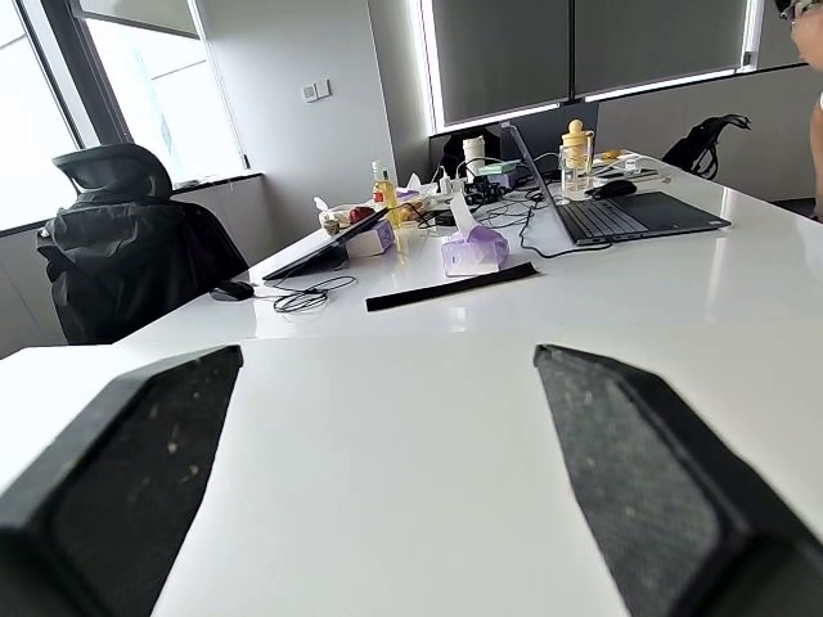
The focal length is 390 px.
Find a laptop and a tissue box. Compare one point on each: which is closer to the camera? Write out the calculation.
Laptop: pixel (641, 215), depth ≈ 79.2 cm
Tissue box: pixel (373, 243), depth ≈ 94.0 cm
Compare the depths: 79.2 < 94.0
Closer: laptop
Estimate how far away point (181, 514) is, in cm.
7.4
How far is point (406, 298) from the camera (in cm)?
64.6
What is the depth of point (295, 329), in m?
0.624
